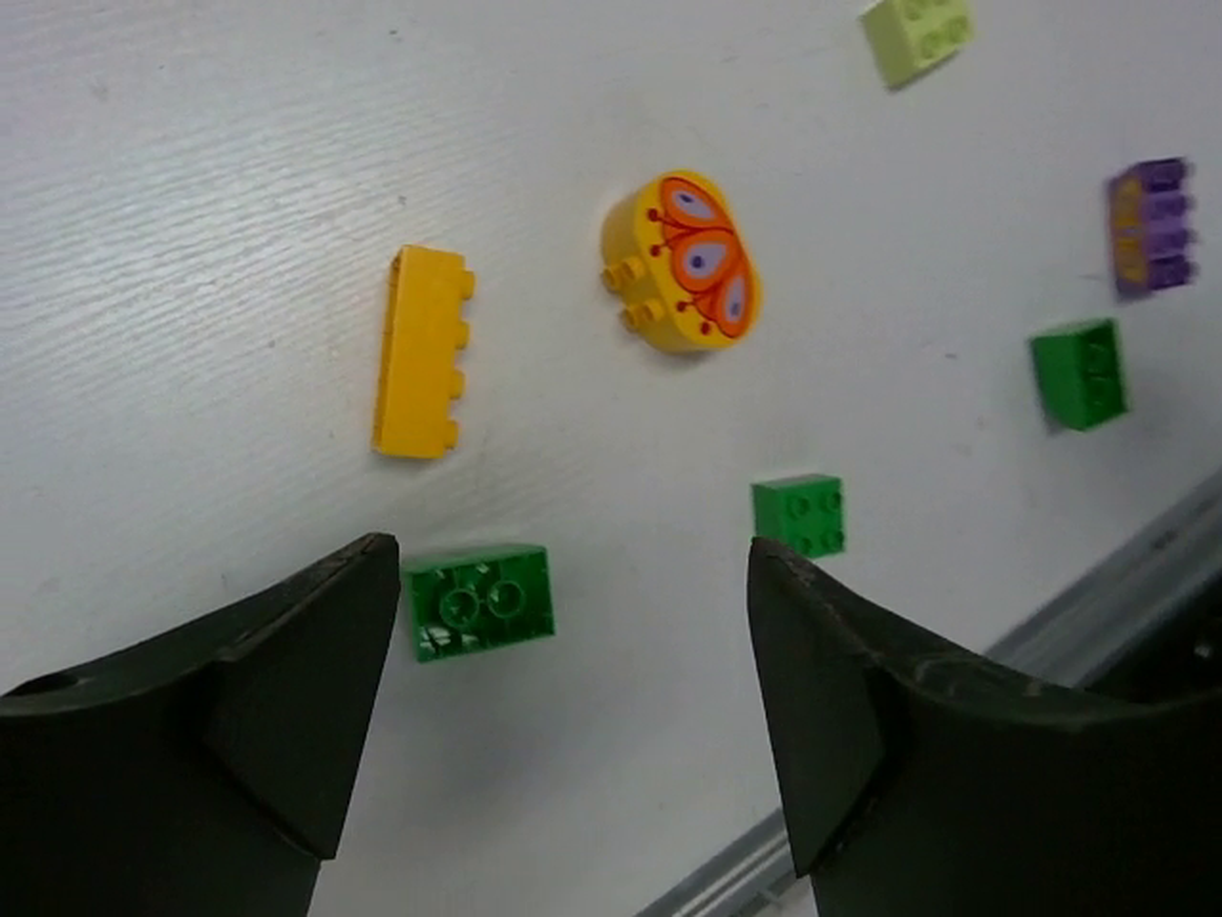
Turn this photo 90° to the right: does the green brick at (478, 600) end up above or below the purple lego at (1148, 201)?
above
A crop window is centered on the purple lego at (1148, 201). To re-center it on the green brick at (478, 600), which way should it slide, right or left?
left
